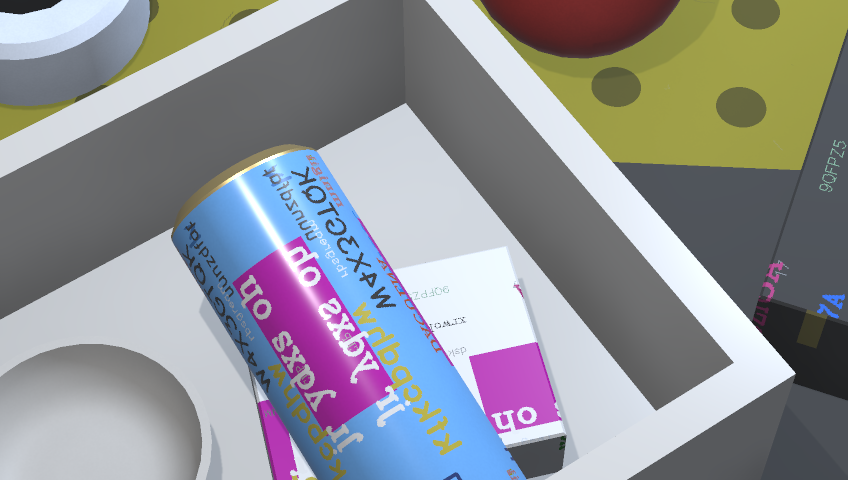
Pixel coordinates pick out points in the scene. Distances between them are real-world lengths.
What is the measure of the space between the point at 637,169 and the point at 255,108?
5.47 inches

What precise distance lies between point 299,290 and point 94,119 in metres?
0.092

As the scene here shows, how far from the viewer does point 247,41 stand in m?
0.609

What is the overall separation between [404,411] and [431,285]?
0.237 feet

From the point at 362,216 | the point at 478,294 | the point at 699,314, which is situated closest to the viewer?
the point at 699,314

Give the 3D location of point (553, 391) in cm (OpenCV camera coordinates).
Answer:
(4.2, 5.0, 62.2)

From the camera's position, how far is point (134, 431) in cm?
61.1

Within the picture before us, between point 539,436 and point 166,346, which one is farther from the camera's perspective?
point 166,346

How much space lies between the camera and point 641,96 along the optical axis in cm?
69.0

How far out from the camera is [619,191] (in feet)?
1.894

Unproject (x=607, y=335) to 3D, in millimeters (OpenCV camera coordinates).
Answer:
(60, 31, 623)

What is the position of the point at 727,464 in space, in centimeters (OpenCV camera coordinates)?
(9.1, 6.7, 57.1)

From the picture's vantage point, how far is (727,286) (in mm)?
646

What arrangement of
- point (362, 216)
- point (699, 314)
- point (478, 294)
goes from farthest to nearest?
point (362, 216)
point (478, 294)
point (699, 314)

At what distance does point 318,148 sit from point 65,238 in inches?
3.91

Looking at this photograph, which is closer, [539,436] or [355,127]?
[539,436]

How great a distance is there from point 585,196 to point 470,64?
0.063 metres

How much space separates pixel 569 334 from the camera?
63.3 cm

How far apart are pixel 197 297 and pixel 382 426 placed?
4.68 inches

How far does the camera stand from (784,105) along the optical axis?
2.255 feet

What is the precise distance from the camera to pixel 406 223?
657 millimetres

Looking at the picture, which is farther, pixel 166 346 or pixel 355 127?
pixel 355 127

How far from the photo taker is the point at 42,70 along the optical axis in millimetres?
669
